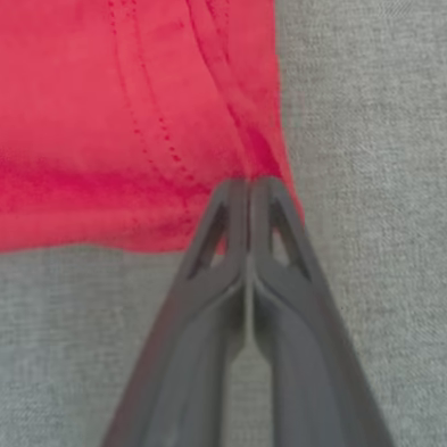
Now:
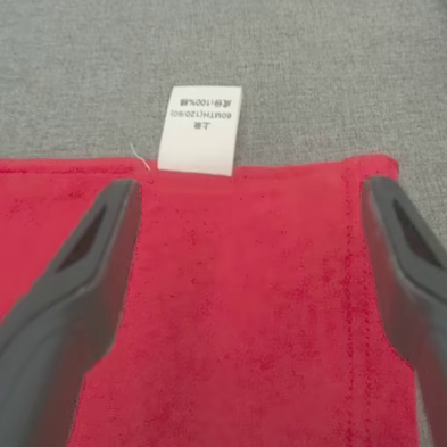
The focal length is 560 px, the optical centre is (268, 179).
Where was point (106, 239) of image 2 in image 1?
on the gripper
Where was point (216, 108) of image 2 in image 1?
out of view
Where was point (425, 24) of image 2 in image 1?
out of view
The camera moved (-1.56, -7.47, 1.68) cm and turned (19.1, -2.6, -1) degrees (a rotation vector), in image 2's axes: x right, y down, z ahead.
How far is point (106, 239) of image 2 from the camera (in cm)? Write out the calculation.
In image 1: it moves with the camera, so can't triangulate
Estimated depth ≈ 9.2 cm
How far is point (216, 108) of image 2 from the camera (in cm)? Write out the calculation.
In image 1: out of view, so can't triangulate
Estimated depth ≈ 19.7 cm
